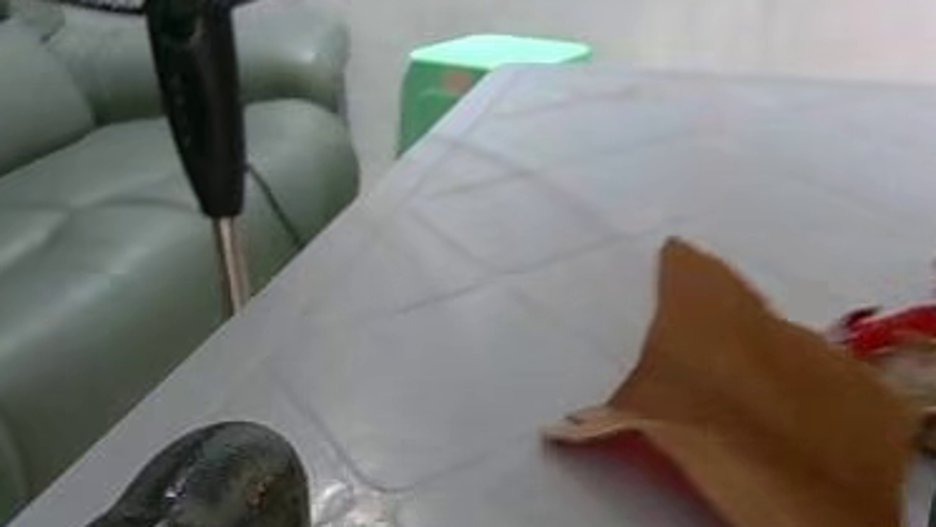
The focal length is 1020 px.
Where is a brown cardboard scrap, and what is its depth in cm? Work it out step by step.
Location: (789, 437)
Edges: (711, 503), (818, 336)
Apparent size = √((818 − 711)² + (503 − 336)²) = 198 px
Physical size ≈ 5.5 cm
Distance from the camera = focal length × physical size / apparent size = 1020 × 5.5 / 198 = 28.3 cm
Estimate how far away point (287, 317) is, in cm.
40.9
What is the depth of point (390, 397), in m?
0.355
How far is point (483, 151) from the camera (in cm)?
62.3
